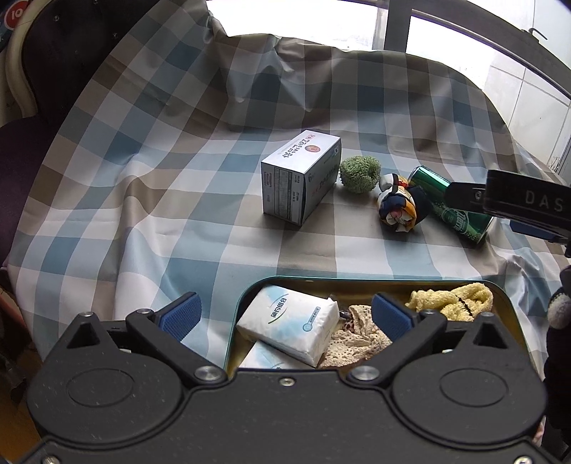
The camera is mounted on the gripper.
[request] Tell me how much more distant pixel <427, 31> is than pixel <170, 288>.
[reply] about 31.4 centimeters
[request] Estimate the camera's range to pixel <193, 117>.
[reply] about 51.8 centimeters
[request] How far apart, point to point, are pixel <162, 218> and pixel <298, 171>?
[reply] about 19.5 centimeters
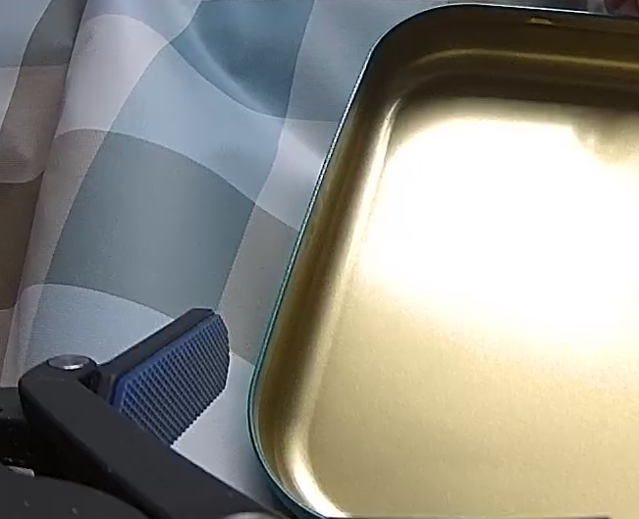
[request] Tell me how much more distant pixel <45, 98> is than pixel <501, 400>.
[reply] about 12.4 centimeters
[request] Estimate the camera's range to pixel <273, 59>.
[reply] about 32.2 centimeters
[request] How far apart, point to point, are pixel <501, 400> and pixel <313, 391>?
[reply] about 5.9 centimeters
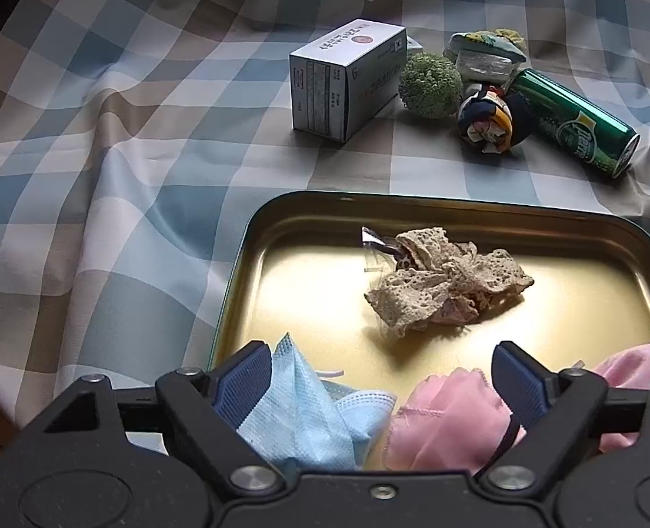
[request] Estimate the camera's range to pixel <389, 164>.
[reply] about 36.2 centimeters
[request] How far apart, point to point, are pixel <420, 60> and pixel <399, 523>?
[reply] about 40.9 centimeters
